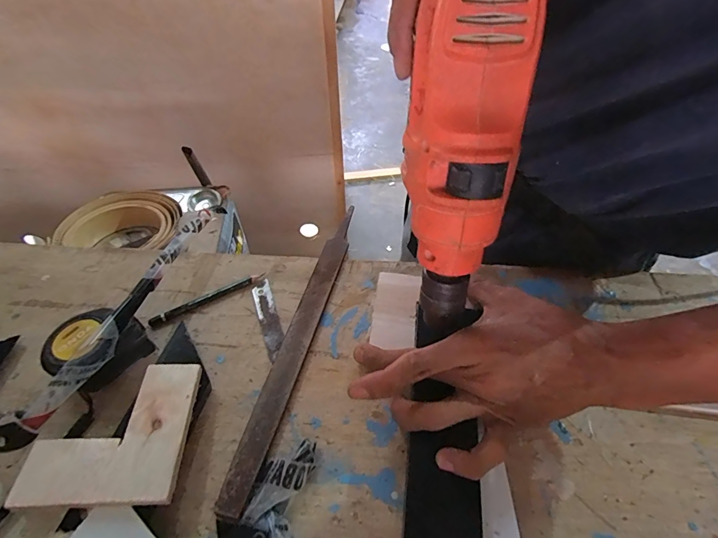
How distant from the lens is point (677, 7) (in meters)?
0.181

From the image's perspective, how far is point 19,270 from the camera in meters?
0.394

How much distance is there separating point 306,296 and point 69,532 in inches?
8.69

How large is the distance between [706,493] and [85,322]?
45.2 centimetres

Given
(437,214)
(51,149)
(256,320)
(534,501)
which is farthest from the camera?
(51,149)

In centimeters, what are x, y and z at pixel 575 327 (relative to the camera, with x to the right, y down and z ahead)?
(14.6, 3.9, 26.3)

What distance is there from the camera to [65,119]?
3.323 ft

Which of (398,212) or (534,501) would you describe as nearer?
(534,501)

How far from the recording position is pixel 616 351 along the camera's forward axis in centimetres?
24.5

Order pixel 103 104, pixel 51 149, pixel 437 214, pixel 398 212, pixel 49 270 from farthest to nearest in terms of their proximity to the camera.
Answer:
pixel 398 212 → pixel 51 149 → pixel 103 104 → pixel 49 270 → pixel 437 214

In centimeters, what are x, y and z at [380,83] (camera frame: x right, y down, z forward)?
(13.3, -112.3, 233.4)

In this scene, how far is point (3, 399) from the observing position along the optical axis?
0.305 metres

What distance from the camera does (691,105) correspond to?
19.4 centimetres

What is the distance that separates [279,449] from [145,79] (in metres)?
1.007

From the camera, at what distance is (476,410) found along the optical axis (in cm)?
25.2

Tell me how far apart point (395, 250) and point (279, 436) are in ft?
4.131

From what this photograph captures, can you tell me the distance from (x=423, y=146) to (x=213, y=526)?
0.268 meters

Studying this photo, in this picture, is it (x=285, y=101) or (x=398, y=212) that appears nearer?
(x=285, y=101)

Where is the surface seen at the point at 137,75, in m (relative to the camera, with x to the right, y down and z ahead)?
(-0.540, -0.472, 0.939)

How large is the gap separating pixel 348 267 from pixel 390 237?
1.194 metres

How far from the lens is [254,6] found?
85.2 cm

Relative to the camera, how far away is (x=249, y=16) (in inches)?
34.11

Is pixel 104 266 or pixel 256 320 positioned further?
pixel 104 266
